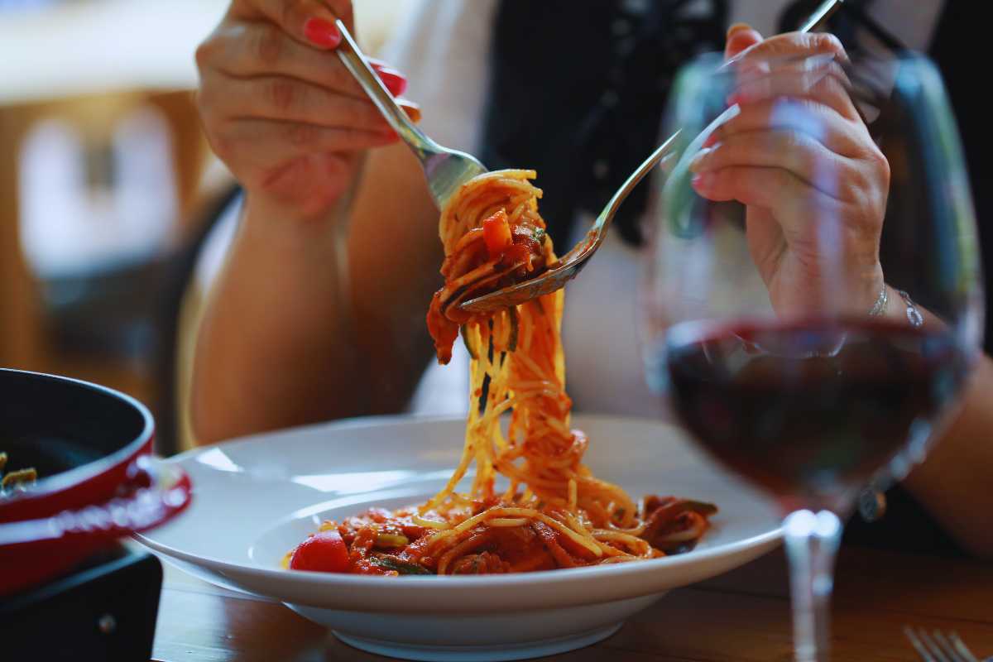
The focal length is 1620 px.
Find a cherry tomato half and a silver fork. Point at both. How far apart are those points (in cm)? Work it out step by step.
Cherry tomato half: at (322, 554), depth ≈ 69.5 cm
Silver fork: at (417, 141), depth ≈ 83.4 cm
Difference across the image ≈ 19.6 cm
Depth difference = 83.4 − 69.5 = 13.9 cm
Distance = √(difference across the image² + depth difference²) = √(19.6² + 13.9²) = 24.0 cm
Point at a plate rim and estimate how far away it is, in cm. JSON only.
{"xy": [450, 582], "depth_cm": 58.4}
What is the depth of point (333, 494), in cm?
82.5
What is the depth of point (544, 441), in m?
0.81
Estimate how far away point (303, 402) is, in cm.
113.4
